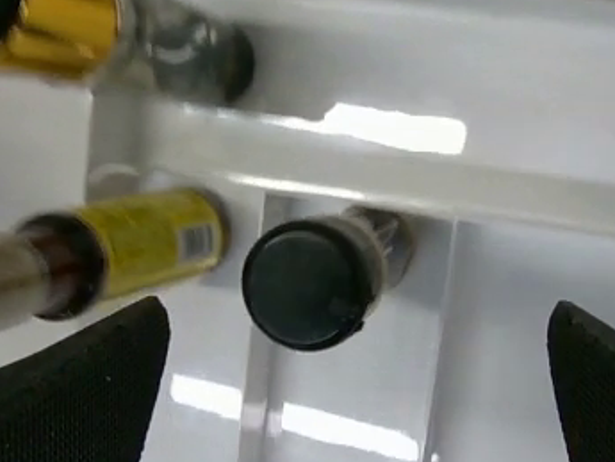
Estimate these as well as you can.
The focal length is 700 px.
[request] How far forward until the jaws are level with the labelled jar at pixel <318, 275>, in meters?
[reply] 0.044 m
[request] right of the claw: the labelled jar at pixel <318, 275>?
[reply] no
